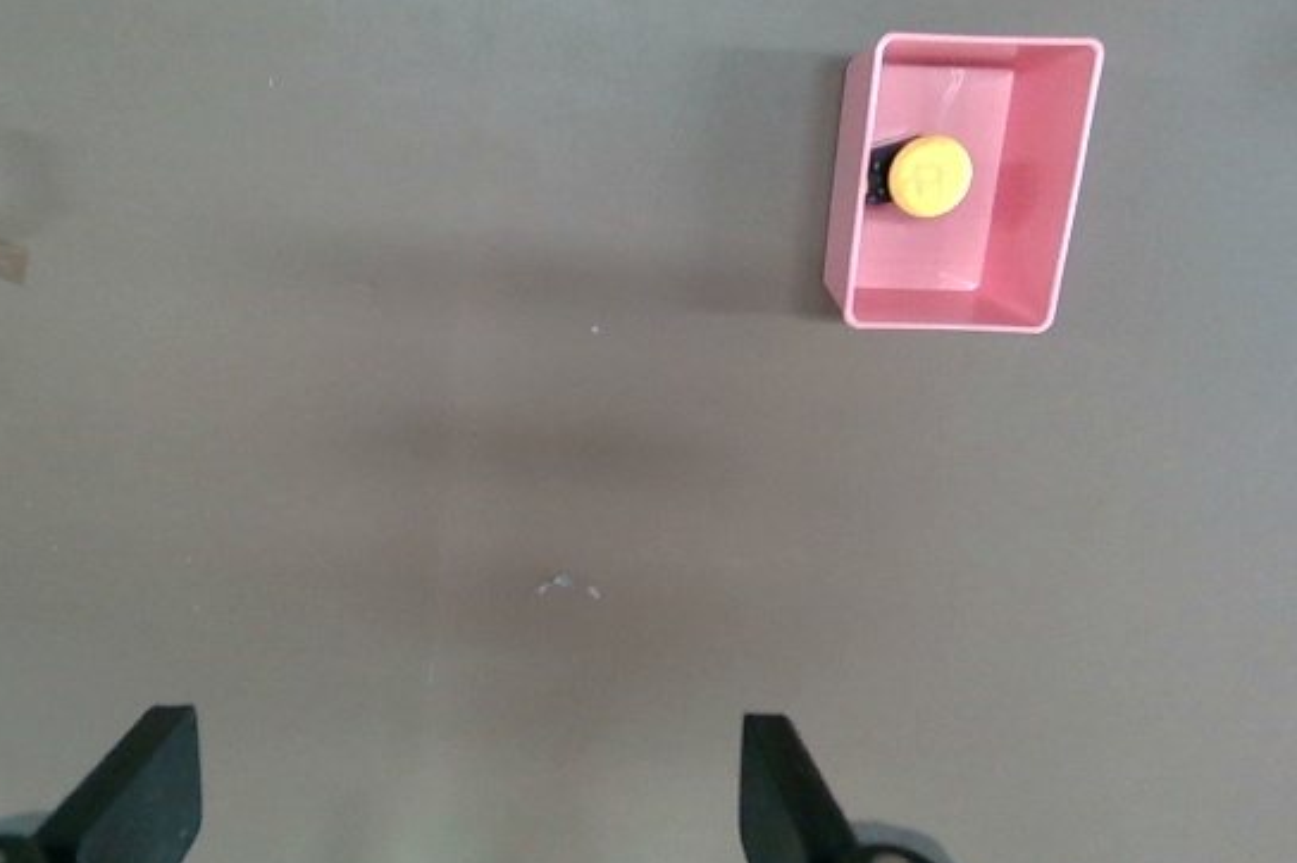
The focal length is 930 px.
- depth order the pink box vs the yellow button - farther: The pink box.
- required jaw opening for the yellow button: 0.040 meters.
